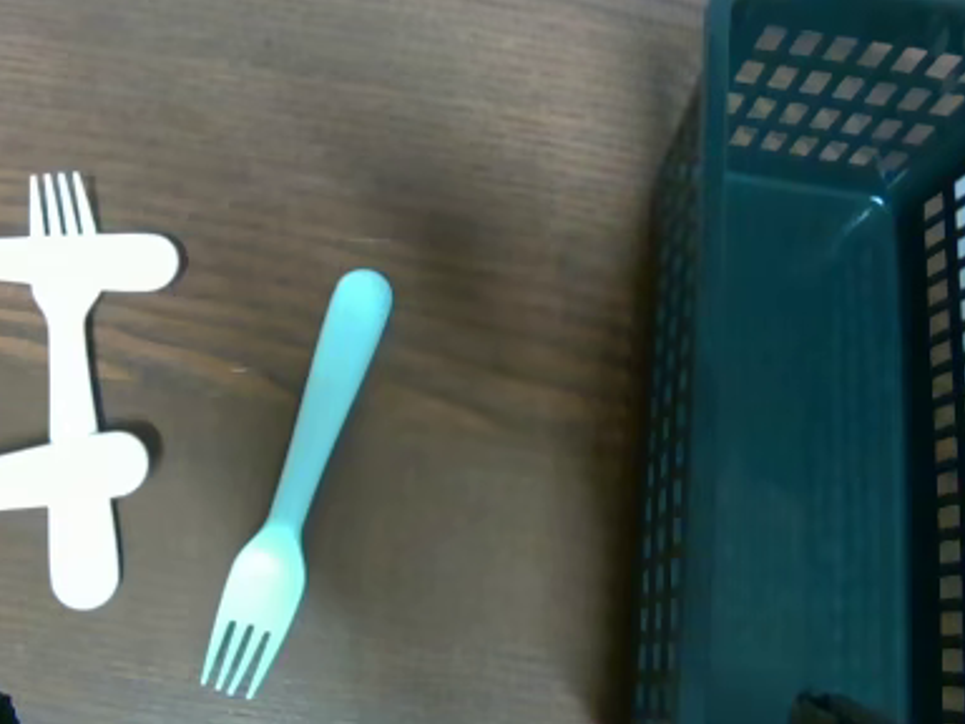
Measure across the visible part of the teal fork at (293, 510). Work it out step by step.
True size: about 16.1 cm
Endpoints: (226, 691), (381, 274)
Apparent size = sqrt((381 - 226)^2 + (691 - 274)^2) = 445 px
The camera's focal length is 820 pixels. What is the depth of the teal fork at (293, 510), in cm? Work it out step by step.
Distance = focal length * true size / apparent size = 820 * 16.1 / 445 = 29.7 cm
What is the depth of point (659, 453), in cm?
27.5
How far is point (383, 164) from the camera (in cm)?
32.9
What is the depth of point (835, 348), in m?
0.32
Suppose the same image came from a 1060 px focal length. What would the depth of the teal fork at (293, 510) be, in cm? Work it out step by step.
Distance = focal length * true size / apparent size = 1060 * 16.1 / 445 = 38.4 cm
